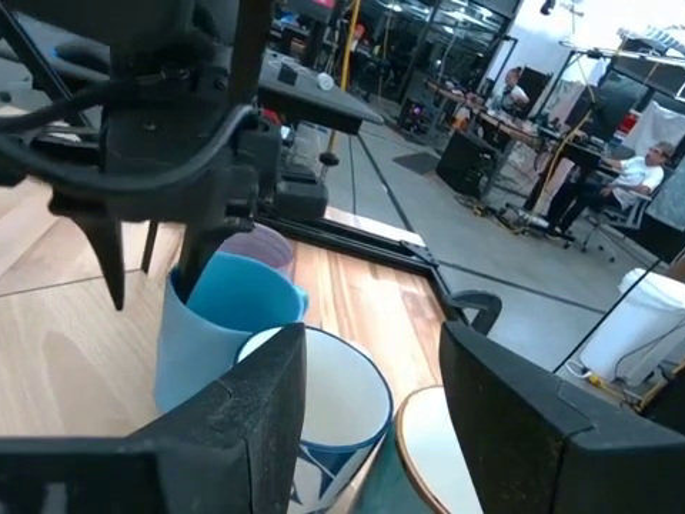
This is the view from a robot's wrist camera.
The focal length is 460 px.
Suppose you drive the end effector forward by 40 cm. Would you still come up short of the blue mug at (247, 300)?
No.
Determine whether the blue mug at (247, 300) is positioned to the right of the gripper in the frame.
No.
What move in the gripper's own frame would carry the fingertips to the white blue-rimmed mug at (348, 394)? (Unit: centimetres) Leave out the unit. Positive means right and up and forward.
-0.3, -9.8, 11.0
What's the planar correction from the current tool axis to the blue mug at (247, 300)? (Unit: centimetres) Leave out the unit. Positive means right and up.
-7.5, -9.2
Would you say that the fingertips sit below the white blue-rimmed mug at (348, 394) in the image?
No.
